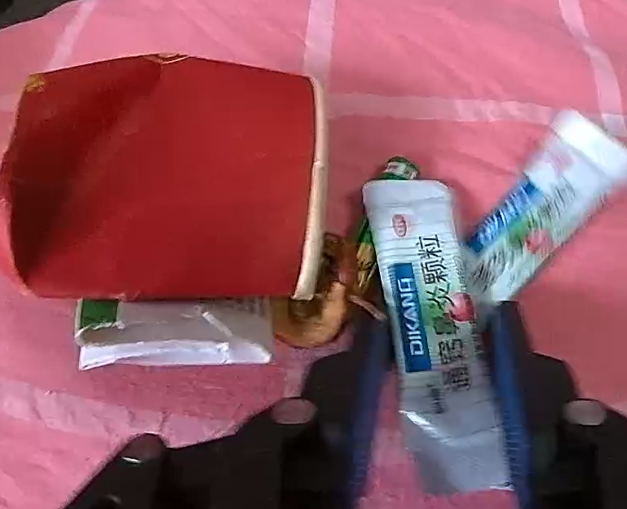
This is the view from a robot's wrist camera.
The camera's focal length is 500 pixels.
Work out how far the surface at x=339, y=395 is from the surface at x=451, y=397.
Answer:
approximately 1.2 inches
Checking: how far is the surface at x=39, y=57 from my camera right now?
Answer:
approximately 6.7 inches
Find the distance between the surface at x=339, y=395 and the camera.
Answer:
approximately 3.6 inches
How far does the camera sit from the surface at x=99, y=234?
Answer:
approximately 3.8 inches
